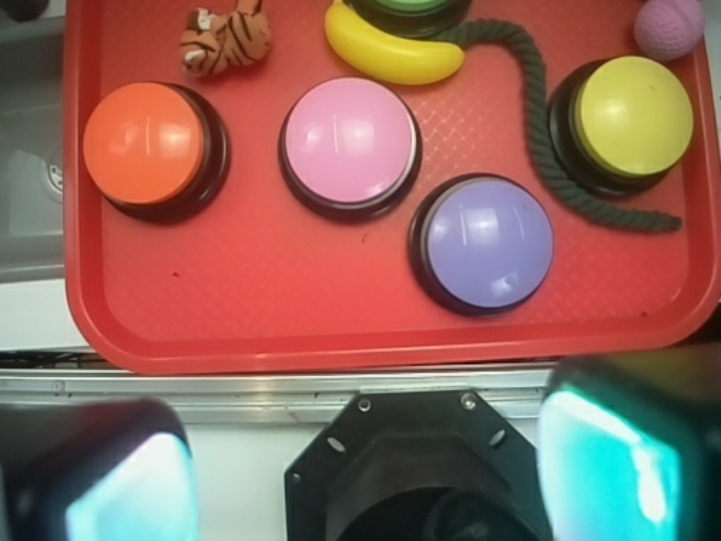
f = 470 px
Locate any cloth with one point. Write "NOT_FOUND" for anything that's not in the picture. NOT_FOUND
